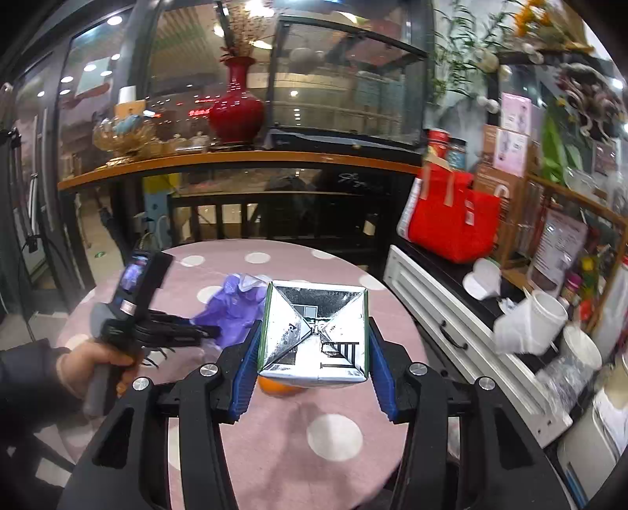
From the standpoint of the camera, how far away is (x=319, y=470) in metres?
0.200

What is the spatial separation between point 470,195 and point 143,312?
28.85 inches

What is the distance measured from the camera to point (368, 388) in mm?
316

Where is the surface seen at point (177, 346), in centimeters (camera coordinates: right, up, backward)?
(-14.8, -8.9, -21.9)

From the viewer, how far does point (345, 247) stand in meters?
1.439

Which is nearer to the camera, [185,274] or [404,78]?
[185,274]

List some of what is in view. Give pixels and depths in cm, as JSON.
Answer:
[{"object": "bench", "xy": [288, 219], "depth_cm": 135.9}, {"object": "carton", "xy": [316, 333], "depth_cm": 10.1}]

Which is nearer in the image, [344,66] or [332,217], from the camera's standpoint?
[344,66]

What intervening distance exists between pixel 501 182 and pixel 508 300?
1.308ft

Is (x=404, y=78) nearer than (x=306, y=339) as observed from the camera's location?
No

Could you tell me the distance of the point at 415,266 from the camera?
699 mm

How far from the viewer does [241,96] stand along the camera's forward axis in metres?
0.728

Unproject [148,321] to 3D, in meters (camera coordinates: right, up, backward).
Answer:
(-0.173, -0.060, -0.202)

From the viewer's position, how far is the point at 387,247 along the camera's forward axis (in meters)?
1.408

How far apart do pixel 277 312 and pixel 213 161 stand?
60.1cm

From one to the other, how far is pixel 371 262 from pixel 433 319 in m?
0.916

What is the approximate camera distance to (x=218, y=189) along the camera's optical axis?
48.51 inches

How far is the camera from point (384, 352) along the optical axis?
0.297ft
